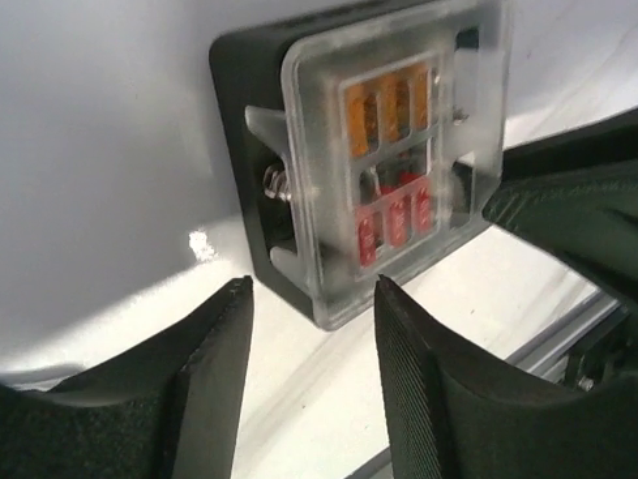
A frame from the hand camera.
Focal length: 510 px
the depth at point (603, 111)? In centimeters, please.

~29.1 cm.

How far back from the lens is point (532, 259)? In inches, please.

~11.6 in.

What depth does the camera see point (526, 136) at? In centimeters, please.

~24.8 cm.

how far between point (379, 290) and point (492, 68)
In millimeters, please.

~78 mm.

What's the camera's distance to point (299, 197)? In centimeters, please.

~12.6 cm.

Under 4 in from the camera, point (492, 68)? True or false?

False.

